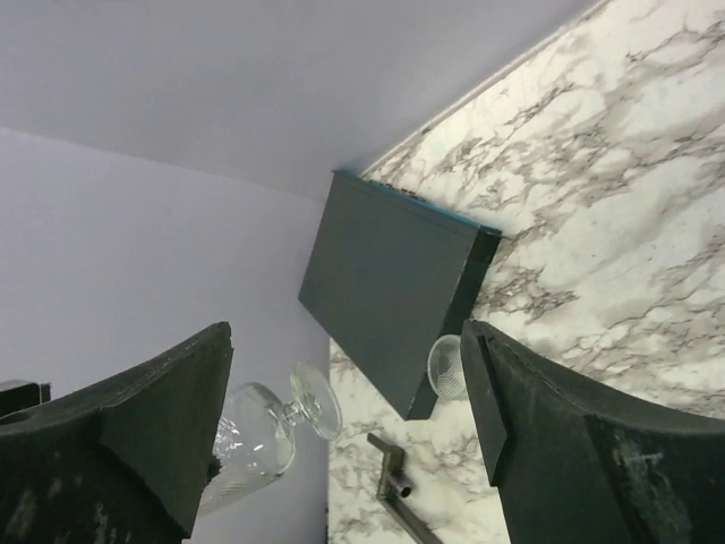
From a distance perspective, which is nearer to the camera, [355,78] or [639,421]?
[639,421]

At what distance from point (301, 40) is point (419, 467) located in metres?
0.618

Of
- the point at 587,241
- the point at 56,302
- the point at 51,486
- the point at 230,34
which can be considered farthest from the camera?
the point at 56,302

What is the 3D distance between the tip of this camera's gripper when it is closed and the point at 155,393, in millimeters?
67

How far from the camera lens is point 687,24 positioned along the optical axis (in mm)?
425

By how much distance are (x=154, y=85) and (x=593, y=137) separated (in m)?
0.609

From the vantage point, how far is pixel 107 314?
0.766 m

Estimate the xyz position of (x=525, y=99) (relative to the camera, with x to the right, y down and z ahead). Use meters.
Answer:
(0.210, -0.232, 0.581)

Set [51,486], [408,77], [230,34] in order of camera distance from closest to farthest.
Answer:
[51,486] < [230,34] < [408,77]

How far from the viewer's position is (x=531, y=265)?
535mm

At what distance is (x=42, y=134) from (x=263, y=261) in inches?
17.58

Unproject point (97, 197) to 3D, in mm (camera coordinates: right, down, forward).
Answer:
(-486, -140, 797)

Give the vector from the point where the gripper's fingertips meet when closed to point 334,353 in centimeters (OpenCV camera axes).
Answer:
(-5.8, 13.8, 75.3)

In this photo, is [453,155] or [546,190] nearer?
[546,190]

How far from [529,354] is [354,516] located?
0.772 m

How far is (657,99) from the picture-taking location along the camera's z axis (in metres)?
0.438

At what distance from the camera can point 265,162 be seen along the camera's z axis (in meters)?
0.883

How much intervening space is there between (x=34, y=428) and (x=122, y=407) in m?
0.017

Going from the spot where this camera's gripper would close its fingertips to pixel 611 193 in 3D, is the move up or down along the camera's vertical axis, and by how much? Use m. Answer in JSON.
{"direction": "up", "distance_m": 0.106}

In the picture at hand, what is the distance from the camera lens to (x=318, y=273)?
90.9cm

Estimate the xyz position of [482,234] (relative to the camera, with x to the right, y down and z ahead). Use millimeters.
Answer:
(146, -52, 560)

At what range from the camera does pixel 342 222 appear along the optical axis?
2.805 ft

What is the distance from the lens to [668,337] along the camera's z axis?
400mm

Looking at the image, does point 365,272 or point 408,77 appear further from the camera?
point 365,272

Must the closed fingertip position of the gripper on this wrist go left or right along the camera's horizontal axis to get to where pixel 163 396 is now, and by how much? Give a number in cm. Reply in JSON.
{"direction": "left", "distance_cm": 4.0}

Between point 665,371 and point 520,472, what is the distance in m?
0.385

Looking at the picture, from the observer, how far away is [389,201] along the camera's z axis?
73.2cm
